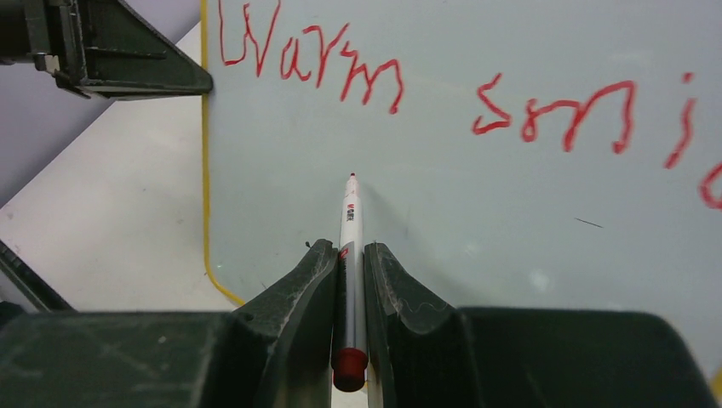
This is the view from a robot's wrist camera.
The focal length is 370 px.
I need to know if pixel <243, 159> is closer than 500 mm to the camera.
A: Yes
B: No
A
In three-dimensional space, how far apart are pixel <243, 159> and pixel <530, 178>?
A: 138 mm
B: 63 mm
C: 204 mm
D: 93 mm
C
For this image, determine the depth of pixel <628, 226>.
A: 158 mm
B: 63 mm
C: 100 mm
A
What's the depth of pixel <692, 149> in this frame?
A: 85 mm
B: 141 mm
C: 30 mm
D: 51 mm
B
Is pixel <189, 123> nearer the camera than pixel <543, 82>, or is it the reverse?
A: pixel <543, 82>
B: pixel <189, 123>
A
